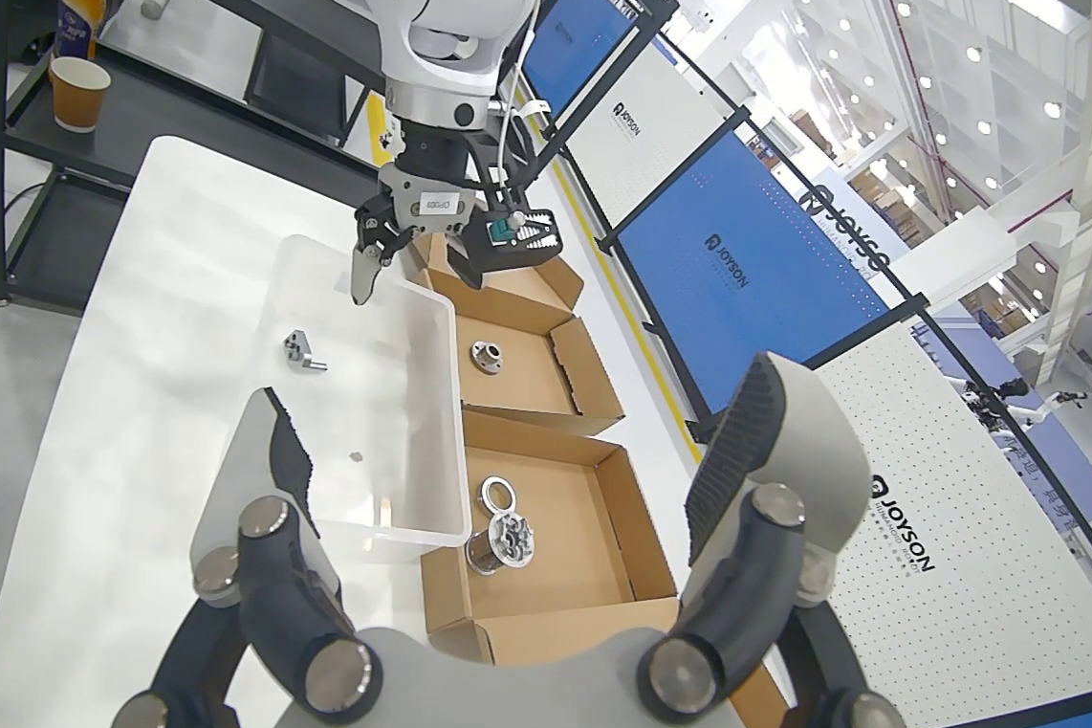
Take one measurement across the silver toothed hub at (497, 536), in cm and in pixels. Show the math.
Actual size: about 4.8 cm
Edges: (493, 517), (504, 565)
Size in pixels = sqrt((504 - 493)^2 + (565 - 517)^2) = 49 px
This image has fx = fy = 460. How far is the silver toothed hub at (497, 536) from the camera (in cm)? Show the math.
Depth = focal length * actual size / size in pixels = 460 * 4.8 / 49 = 45.1 cm
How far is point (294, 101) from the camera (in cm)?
157.6
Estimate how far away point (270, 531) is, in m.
0.074
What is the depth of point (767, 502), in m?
0.072
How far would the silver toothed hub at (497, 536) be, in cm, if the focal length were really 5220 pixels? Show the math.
Depth = focal length * actual size / size in pixels = 5220 * 4.8 / 49 = 511.3 cm
